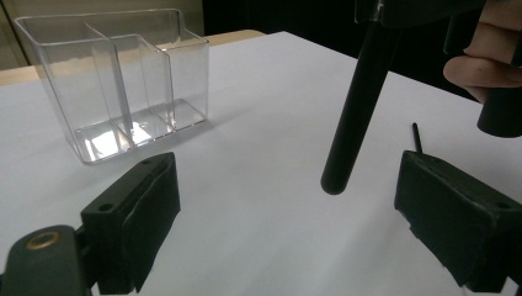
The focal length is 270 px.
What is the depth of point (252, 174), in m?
0.239
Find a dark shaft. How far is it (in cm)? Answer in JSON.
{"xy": [381, 41], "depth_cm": 8.8}
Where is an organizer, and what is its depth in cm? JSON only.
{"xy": [122, 68], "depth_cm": 19.6}
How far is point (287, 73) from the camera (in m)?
0.422
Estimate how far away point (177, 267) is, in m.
0.167
